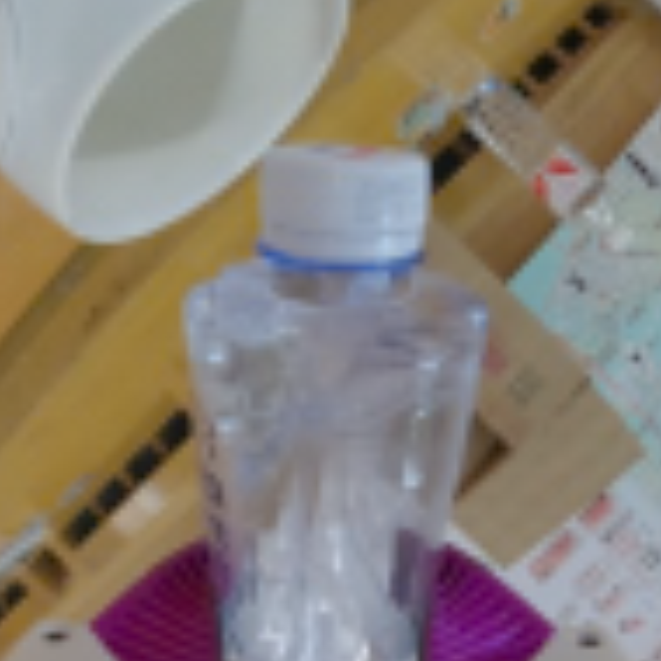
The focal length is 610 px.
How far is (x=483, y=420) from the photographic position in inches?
25.48

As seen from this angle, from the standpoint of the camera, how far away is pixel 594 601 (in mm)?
793

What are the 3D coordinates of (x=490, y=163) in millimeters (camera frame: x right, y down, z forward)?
(222, -230, 801)

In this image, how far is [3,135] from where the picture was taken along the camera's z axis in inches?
3.90

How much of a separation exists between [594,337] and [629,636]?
1.608 feet

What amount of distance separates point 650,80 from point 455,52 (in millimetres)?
567

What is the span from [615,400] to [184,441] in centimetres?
60.9

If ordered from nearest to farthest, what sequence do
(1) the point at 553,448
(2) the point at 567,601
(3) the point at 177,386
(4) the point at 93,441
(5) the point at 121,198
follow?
1. (5) the point at 121,198
2. (4) the point at 93,441
3. (1) the point at 553,448
4. (3) the point at 177,386
5. (2) the point at 567,601

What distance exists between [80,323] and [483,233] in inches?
24.17

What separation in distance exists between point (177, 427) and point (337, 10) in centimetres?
75.1

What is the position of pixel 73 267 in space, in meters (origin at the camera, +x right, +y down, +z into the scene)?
(-0.148, -0.035, 0.329)

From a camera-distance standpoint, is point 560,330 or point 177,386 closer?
point 177,386

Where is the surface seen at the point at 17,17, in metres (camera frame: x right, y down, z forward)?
(-0.056, -0.055, 0.088)

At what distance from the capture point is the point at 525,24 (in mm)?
528

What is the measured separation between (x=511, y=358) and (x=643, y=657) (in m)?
0.641

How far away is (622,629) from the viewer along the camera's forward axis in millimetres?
791

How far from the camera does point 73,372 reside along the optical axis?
1.120ft

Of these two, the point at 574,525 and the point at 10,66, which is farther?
the point at 574,525

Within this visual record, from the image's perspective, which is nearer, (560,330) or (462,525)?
(462,525)

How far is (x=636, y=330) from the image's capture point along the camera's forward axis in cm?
79.2

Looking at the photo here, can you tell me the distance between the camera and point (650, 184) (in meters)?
0.786

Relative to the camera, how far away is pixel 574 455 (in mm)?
598

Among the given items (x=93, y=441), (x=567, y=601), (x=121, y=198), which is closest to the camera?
(x=121, y=198)
